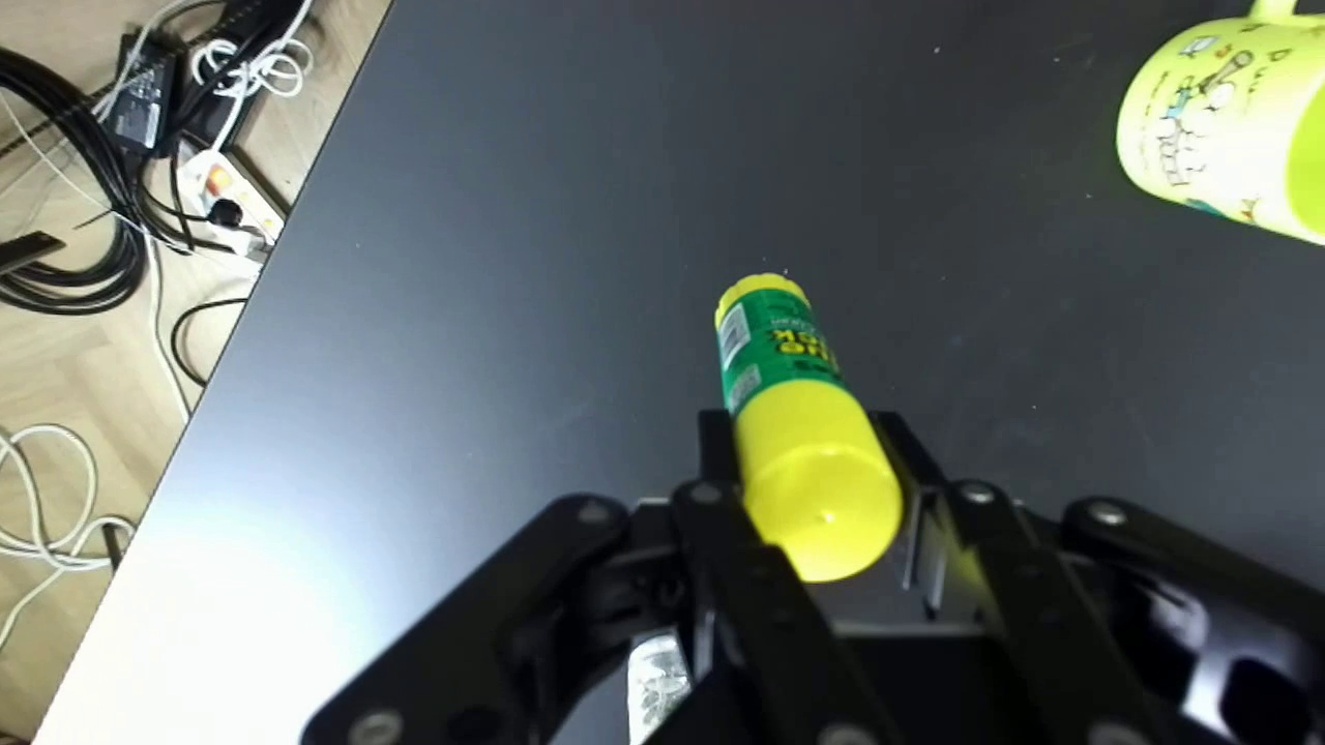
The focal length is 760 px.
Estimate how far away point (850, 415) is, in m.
0.149
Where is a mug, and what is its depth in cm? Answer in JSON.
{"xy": [1222, 117], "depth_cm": 31.3}
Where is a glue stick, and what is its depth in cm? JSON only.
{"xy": [816, 472], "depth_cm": 13.8}
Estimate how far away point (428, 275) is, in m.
0.366
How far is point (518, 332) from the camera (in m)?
0.383
